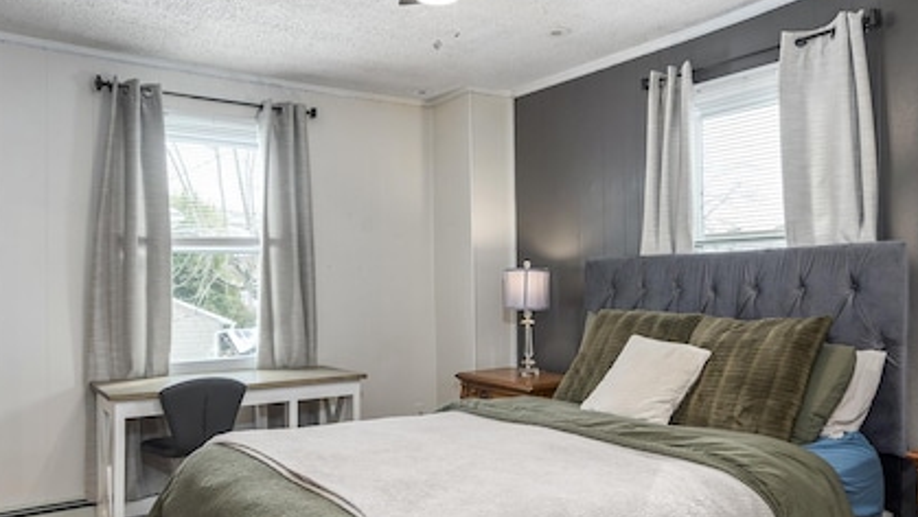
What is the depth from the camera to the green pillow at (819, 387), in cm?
268.0
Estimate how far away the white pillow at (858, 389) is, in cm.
270.5
